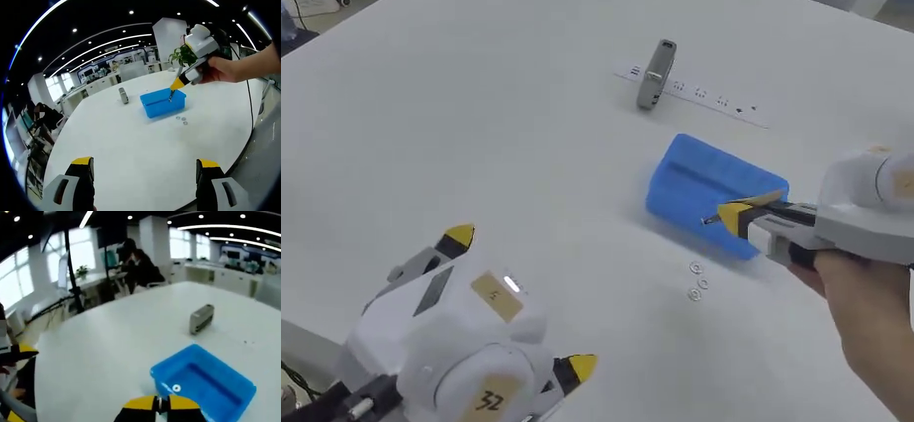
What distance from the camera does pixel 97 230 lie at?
152.3cm

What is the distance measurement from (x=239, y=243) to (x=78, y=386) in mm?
6308

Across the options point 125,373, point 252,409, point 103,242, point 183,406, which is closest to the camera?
point 183,406

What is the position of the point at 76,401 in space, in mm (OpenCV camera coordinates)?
(-152, 177, 217)

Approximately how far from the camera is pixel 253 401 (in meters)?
0.14

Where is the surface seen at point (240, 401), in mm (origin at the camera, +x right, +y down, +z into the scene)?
(188, 162, 153)

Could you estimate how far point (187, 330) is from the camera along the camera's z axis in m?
0.40

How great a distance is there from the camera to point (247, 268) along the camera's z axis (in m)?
3.23

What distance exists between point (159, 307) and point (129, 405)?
0.53 metres

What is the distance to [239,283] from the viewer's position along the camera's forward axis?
1.77 meters

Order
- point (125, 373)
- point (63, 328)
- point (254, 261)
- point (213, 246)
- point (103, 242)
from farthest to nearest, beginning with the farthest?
point (213, 246)
point (254, 261)
point (103, 242)
point (63, 328)
point (125, 373)

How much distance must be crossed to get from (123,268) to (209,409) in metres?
2.21

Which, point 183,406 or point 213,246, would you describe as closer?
point 183,406

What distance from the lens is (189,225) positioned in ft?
12.34

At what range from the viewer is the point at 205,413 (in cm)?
15.9

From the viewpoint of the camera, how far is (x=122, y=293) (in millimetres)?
2269

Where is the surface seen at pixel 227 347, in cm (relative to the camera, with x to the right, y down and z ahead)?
(24.5, 8.5, 29.9)

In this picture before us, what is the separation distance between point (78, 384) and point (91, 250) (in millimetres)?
4094

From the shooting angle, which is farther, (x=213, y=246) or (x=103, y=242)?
(x=213, y=246)

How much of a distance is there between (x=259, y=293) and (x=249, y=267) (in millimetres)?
3811

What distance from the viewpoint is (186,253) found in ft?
15.81

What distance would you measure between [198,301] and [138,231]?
4.28m
